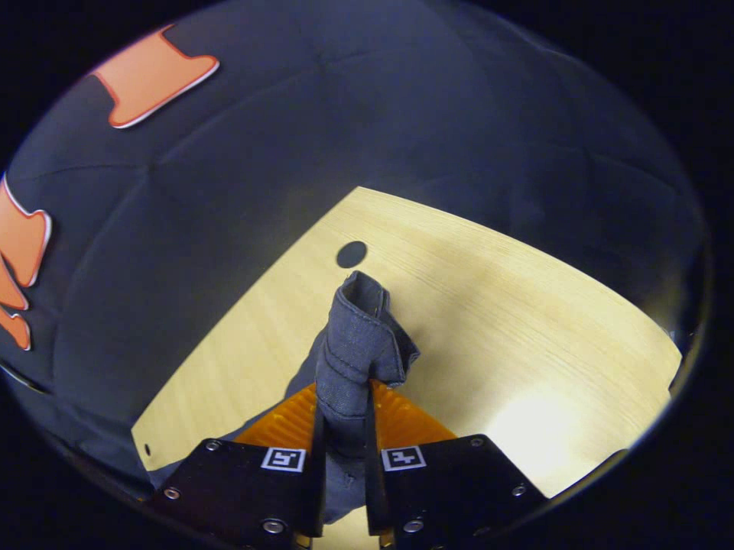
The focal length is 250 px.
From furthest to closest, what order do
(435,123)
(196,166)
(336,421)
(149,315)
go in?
(435,123) > (149,315) > (196,166) > (336,421)

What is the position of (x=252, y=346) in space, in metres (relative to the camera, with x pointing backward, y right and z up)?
(-0.319, -0.167, -0.121)

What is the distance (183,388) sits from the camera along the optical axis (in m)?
0.345

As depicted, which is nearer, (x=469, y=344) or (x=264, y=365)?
(x=469, y=344)

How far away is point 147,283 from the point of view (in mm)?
275

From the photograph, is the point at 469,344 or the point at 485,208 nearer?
the point at 469,344

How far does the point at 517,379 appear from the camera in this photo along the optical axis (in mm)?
145

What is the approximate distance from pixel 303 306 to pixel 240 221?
0.189 metres

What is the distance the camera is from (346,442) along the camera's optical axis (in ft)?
0.312

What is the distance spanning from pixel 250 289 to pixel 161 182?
0.274 metres

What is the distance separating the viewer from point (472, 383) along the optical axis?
16.2 cm

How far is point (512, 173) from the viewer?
0.452 m

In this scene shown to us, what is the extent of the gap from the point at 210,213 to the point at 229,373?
0.283m

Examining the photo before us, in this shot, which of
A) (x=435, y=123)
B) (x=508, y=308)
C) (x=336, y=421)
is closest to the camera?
(x=336, y=421)

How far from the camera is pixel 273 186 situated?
34.6cm

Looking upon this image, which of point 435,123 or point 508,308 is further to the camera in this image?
point 435,123

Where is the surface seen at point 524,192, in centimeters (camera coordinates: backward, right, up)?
(-47.8, 39.5, 23.0)

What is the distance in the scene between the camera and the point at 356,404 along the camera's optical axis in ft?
0.342

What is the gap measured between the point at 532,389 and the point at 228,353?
0.414m

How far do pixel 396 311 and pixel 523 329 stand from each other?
0.402 feet

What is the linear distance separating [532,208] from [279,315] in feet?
2.089

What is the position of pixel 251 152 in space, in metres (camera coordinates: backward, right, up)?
(-0.284, -0.162, 0.206)

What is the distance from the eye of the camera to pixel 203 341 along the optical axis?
0.407 metres
